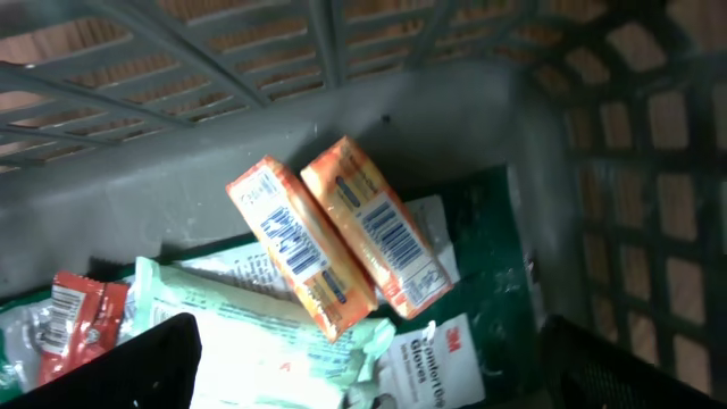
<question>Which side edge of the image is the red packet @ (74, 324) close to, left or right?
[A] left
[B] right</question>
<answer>[A] left</answer>
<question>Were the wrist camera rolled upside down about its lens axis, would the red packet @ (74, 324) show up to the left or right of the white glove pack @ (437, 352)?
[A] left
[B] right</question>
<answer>[B] right</answer>
